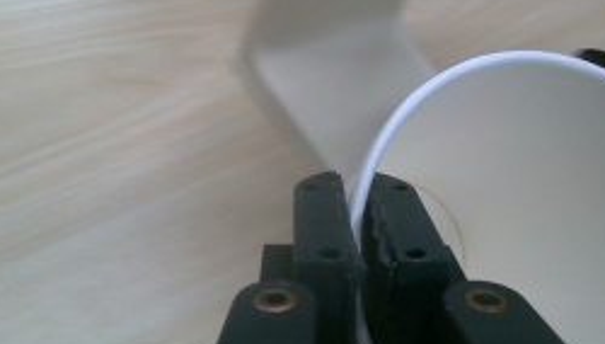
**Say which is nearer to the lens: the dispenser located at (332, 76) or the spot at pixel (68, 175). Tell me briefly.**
The spot at pixel (68, 175).

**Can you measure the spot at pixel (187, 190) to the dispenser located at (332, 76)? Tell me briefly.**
Around 9.3 centimetres, point to point.

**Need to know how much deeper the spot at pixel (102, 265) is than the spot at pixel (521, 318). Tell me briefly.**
Close to 11.6 centimetres.

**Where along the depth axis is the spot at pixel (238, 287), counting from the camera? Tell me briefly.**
About 19.6 centimetres from the camera.

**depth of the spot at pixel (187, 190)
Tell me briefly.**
The camera is 21.0 centimetres from the spot at pixel (187, 190).

